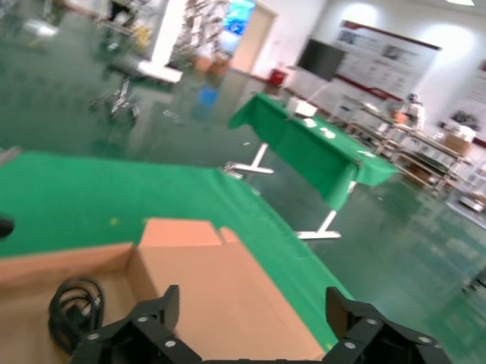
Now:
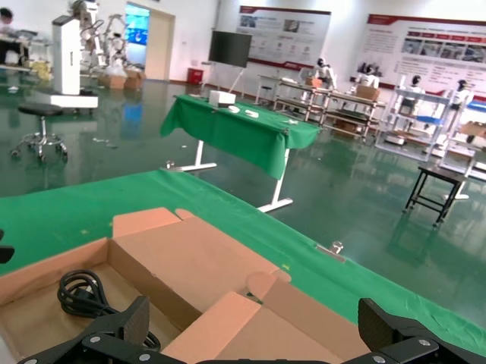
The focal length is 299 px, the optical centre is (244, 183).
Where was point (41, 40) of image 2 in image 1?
[150, 8]
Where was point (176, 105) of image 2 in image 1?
[252, 101]
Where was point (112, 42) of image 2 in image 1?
[209, 25]
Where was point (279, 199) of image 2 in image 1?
[326, 230]
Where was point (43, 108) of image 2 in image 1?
[130, 70]
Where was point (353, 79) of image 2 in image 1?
[442, 125]
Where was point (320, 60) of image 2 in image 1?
[411, 95]
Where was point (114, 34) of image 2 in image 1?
[215, 18]
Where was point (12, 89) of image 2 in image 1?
[110, 47]
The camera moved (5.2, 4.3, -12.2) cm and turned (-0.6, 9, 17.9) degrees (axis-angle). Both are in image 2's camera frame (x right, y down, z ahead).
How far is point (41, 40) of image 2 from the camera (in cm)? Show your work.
Match in image 1: (150, 8)
Lens distortion: small
Corrected for the turn = (150, 8) rotated by (0.6, -9, -17.9) degrees = (39, 38)
Parallax in x = 39 − 41 = -2 px, too small to triangulate
Estimated depth ≈ 586.9 cm
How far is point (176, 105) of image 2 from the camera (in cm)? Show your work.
Match in image 1: (252, 101)
Lens distortion: small
Corrected for the turn = (252, 101) rotated by (0.6, -9, -17.9) degrees = (179, 105)
Parallax in x = 179 − 176 = 3 px, too small to triangulate
Estimated depth ≈ 256.1 cm
